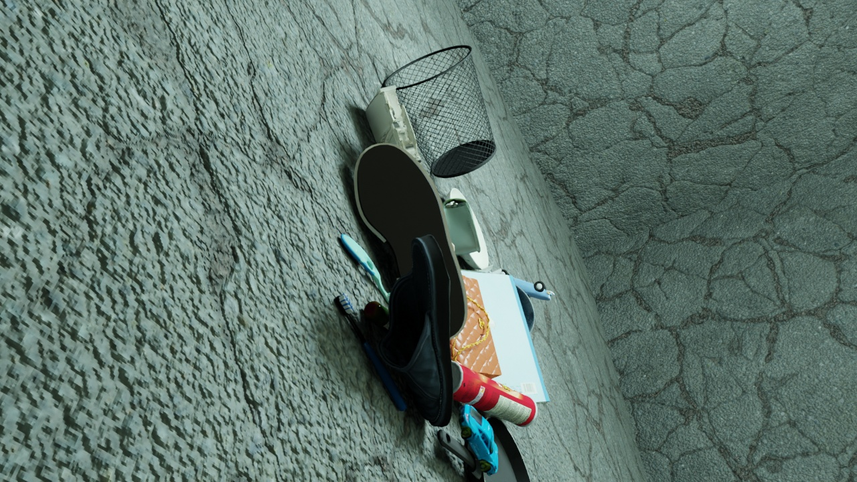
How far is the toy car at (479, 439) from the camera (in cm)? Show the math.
Edge pixels: (460, 406), (497, 470)
Actual size across the line of sight ≈ 10.0 cm
Size in pixels = √((497 - 460)² + (470 - 406)²) = 74 px
Focal length ≈ 610 px
Depth = focal length × actual size / size in pixels = 610 × 10.0 / 74 = 82.4 cm
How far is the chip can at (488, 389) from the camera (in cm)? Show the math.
Edge pixels: (452, 376), (535, 417)
Actual size across the line of sight ≈ 14.2 cm
Size in pixels = √((535 - 452)² + (417 - 376)²) = 93 px
Depth = focal length × actual size / size in pixels = 610 × 14.2 / 93 = 93.1 cm
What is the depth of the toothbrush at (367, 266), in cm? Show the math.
Edge pixels: (341, 234), (389, 296)
Actual size across the line of sight ≈ 10.4 cm
Size in pixels = √((389 - 341)² + (296 - 234)²) = 78 px
Depth = focal length × actual size / size in pixels = 610 × 10.4 / 78 = 81.3 cm
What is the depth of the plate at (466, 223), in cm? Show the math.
Edge pixels: (453, 188), (476, 270)
Actual size across the line of sight ≈ 17.8 cm
Size in pixels = √((476 - 453)² + (270 - 188)²) = 85 px
Depth = focal length × actual size / size in pixels = 610 × 17.8 / 85 = 127.7 cm
